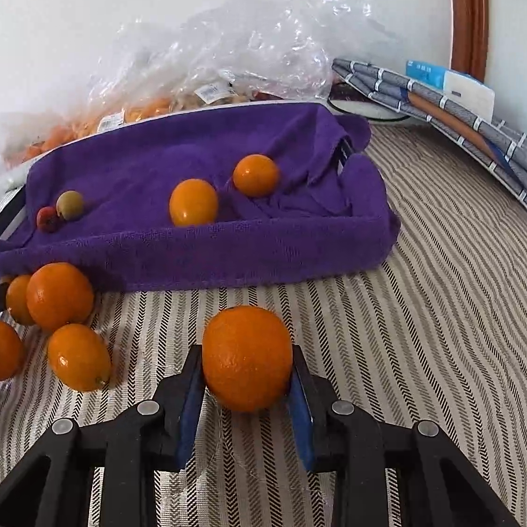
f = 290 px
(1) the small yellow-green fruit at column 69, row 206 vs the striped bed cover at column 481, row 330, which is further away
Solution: The small yellow-green fruit.
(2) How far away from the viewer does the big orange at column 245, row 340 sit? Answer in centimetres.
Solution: 9.9 centimetres.
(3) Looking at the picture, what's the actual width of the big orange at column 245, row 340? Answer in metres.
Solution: 0.033 metres.
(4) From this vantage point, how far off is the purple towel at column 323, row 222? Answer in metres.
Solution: 0.130 metres.
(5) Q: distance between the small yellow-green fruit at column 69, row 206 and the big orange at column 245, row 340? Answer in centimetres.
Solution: 20.7 centimetres.
